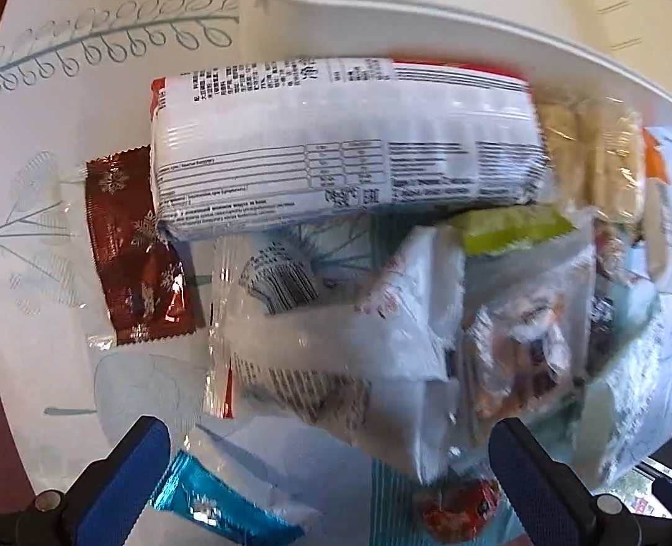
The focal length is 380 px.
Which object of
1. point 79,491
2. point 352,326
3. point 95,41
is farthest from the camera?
point 95,41

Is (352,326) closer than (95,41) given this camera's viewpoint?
Yes

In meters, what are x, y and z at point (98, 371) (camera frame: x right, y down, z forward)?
(-0.115, 0.045, 0.155)

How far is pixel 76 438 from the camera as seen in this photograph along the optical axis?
15.2cm

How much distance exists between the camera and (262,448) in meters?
0.179

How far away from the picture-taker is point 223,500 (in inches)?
6.43

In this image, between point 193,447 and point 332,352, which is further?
point 193,447

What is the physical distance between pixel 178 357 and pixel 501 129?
175mm

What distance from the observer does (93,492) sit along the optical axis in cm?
6.1

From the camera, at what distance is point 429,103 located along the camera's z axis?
0.427 feet

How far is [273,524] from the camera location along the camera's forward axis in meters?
0.174

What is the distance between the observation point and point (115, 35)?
0.474ft

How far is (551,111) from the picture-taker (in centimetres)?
15.9

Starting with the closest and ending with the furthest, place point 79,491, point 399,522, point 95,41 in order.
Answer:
point 79,491 < point 95,41 < point 399,522

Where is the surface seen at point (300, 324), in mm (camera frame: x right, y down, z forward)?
(-11, 16, 118)

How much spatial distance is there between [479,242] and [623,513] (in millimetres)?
102

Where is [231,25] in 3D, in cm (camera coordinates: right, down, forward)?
(-5.1, -12.8, 16.0)

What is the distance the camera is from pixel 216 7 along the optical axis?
0.157 meters

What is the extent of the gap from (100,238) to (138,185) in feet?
0.095

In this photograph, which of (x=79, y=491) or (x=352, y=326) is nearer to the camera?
(x=79, y=491)

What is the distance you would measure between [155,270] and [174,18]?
131 millimetres

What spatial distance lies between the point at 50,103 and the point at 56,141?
2.3cm

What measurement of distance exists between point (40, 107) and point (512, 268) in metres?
0.245
